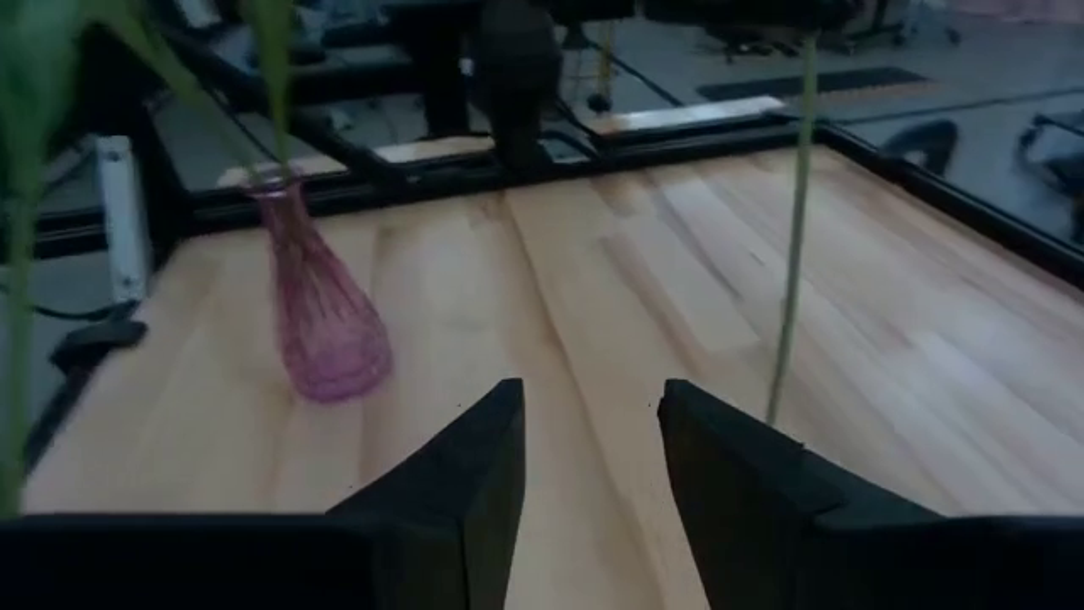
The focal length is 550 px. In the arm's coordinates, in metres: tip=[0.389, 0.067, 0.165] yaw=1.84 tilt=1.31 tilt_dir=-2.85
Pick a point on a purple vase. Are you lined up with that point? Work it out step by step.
Purple vase: at (322, 314)
Going straight down, the gripper lands: below the image
Offset right in the image ~ -0.157 m
Offset up in the image ~ 0.186 m
Image right, in the arm's axes = (cos(yaw), sin(yaw)) = (cos(1.84), sin(1.84)) = (-0.266, 0.964)
Image up, in the arm's axes = (-sin(yaw), cos(yaw)) = (-0.964, -0.266)
Move = offset right * image right + offset up * image up = -0.157 * (-0.266, 0.964) + 0.186 * (-0.964, -0.266) = (-0.138, -0.201) m
New position = tip + move = (0.389, 0.067) + (-0.138, -0.201) = (0.251, -0.134) m
Length of the move = sqrt((-0.138)**2 + (-0.201)**2) = 0.244 m
Lined up (within 0.02 m)? 0.244 >= 0.02, so no
